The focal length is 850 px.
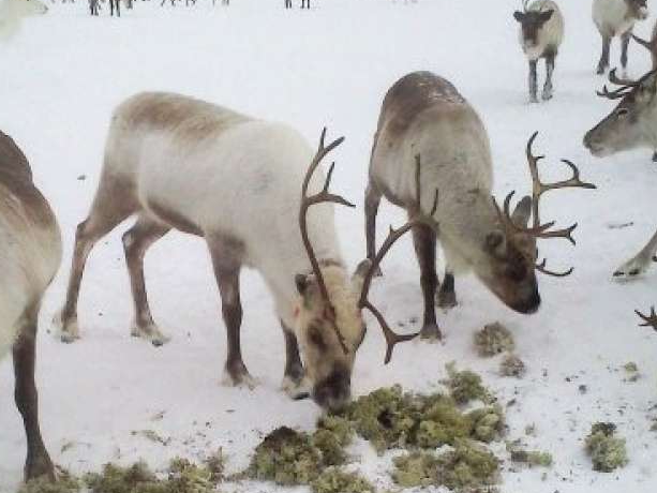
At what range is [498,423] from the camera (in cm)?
469

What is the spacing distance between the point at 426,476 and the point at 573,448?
2.81ft

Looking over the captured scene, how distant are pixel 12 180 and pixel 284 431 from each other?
2.00 m

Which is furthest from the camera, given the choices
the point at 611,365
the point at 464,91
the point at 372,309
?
the point at 464,91

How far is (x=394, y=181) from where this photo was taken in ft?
20.8

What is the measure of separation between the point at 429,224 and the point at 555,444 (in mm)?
1348

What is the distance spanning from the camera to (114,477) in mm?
4105

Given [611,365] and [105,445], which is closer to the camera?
[105,445]

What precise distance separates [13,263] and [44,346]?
7.31 ft

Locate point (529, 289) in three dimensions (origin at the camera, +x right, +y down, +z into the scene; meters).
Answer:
(1.26, 0.28, 5.47)

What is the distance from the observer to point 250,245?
4.97 m

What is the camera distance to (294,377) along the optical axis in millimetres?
5050

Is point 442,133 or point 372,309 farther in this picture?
point 442,133

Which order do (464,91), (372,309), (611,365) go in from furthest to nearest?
(464,91), (611,365), (372,309)

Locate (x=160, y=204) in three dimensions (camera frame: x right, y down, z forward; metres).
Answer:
(-1.13, -0.28, 5.61)

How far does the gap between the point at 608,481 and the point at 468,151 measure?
2.48 m

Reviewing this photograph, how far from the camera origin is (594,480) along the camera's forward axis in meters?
4.20

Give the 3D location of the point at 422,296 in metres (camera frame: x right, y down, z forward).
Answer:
(0.72, 0.39, 6.66)

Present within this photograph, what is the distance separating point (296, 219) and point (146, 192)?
148 cm

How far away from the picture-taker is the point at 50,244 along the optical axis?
14.3 ft

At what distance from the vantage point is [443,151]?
5.87m

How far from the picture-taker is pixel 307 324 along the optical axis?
432cm
